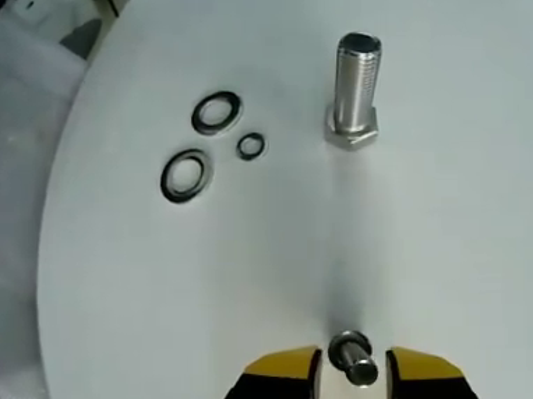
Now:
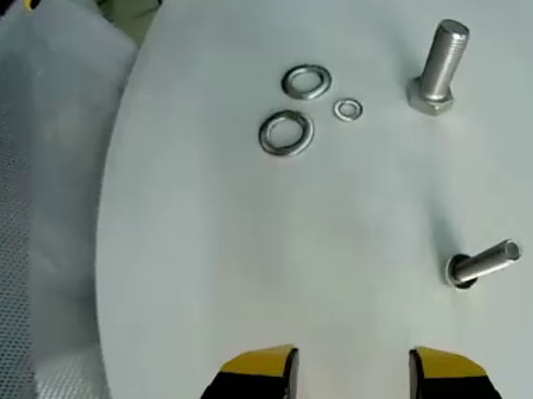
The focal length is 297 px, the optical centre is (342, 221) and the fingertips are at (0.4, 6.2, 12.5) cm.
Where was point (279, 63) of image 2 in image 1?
[198, 90]
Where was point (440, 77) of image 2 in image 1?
[355, 105]
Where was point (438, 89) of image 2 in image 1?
[356, 120]
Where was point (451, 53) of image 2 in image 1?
[361, 77]
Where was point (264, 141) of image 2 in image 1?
[164, 185]
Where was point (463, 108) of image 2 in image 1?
[395, 137]
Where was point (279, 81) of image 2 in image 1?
[191, 114]
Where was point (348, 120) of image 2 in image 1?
[249, 159]
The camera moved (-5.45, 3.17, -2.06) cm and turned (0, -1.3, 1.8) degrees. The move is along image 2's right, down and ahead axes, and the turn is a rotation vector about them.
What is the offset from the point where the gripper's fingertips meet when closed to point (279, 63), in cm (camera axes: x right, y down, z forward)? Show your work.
Same point in image 1: (198, 90)
Lens distortion: too large to triangulate
Estimated depth ≈ 20.3 cm
Right of the camera ≈ -4.9 cm
Down from the camera ≈ -12.2 cm
From the fingertips = (right, down, depth) - fingertips = (-4.9, -12.2, 20.3) - (0.4, 6.2, 12.5) = (-5.3, -18.4, 7.8) cm
Between the fingers? no
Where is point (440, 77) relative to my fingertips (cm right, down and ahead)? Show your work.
Same point in image 1: (355, 105)
Lens distortion: too large to triangulate
Estimated depth ≈ 16.2 cm
Right of the camera ≈ 6.1 cm
Down from the camera ≈ -9.0 cm
From the fingertips = (right, down, depth) - fingertips = (6.1, -9.0, 16.2) - (0.4, 6.2, 12.5) = (5.7, -15.2, 3.7) cm
Between the fingers? no
